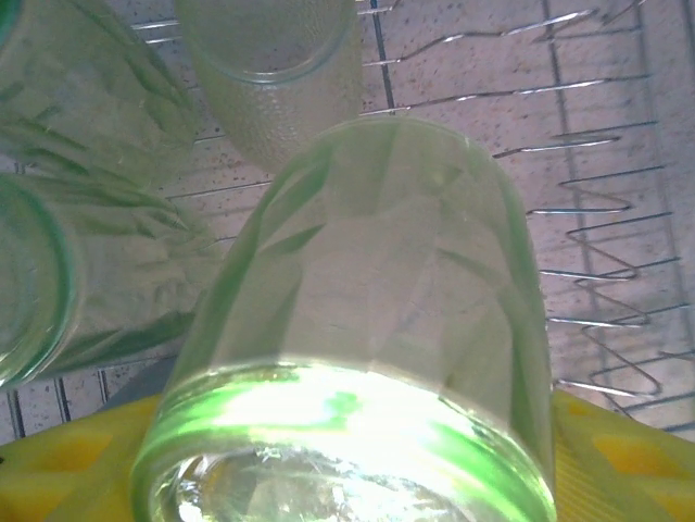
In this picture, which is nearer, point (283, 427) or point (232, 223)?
point (283, 427)

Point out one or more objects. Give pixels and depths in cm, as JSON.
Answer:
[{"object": "green cup", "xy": [369, 305], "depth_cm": 6.9}]

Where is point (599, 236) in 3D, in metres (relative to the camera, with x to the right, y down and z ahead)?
(0.176, -0.017, 0.293)

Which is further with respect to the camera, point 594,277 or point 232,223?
point 594,277

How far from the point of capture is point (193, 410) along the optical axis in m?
0.062

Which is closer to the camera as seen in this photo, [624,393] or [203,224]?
[203,224]

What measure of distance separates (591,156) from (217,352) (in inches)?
12.12

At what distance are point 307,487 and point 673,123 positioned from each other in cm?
35.9

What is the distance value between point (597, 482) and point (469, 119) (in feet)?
0.856

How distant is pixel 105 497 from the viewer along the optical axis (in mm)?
60

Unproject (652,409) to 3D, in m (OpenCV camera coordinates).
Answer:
(0.216, 0.105, 0.296)

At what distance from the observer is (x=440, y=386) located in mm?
61

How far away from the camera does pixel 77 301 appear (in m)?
0.120

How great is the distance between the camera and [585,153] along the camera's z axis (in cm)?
29.2

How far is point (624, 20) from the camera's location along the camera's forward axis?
294 mm

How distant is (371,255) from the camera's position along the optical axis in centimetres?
7.7

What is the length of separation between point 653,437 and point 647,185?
290 mm

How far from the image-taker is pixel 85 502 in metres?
0.056
